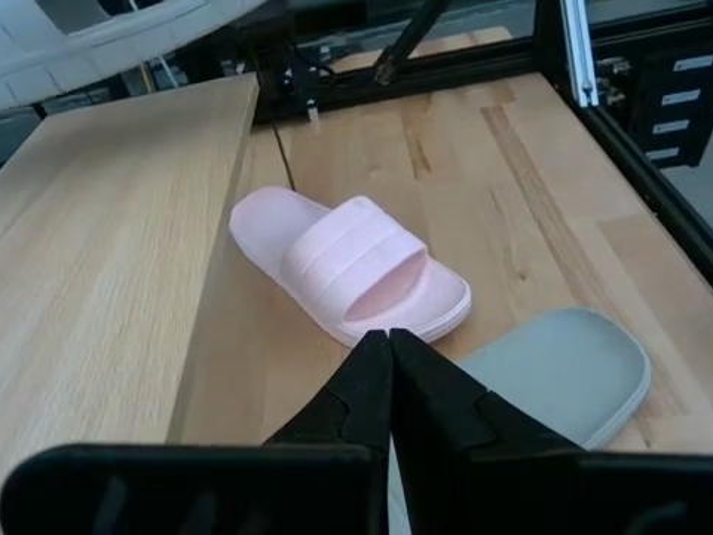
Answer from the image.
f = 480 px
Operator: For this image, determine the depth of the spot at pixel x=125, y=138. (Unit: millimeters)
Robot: 359
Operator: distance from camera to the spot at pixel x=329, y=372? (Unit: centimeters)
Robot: 35.8
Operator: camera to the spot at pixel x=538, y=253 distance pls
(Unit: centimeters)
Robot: 41.3
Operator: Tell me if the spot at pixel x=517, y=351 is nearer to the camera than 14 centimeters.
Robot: no
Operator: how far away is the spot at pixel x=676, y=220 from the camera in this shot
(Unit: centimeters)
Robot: 40.7
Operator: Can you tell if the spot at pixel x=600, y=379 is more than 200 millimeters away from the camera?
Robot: yes
